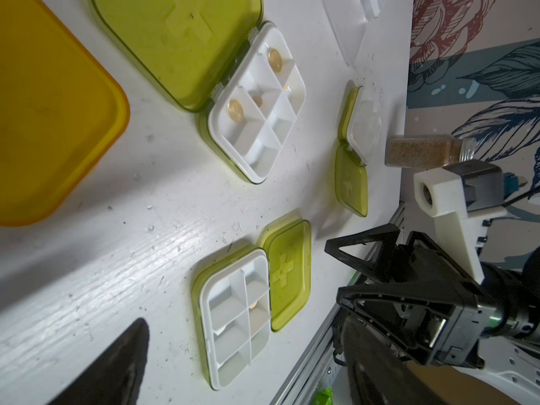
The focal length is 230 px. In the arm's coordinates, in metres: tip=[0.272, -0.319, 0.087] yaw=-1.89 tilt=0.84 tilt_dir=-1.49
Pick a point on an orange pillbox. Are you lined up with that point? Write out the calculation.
Orange pillbox: at (10, 115)
Spot straight below the gripper: (164, 268)
Error right in the picture ≈ -0.058 m
Error up in the picture ≈ 0.081 m
Picture right, in the arm's axes = (cos(yaw), sin(yaw)) = (cos(-1.89), sin(-1.89)) = (-0.314, -0.949)
Picture up, in the arm's axes = (-sin(yaw), cos(yaw)) = (0.949, -0.314)
Move = error right × picture right + error up × picture up = -0.058 × (-0.314, -0.949) + 0.081 × (0.949, -0.314) = (0.095, 0.030) m
Target = tip + move = (0.272, -0.319) + (0.095, 0.030) = (0.367, -0.289) m
Distance to move = √(0.095² + 0.030²) = 0.100 m
Lined up (within 0.02 m)? 0.100 ≥ 0.02, so no
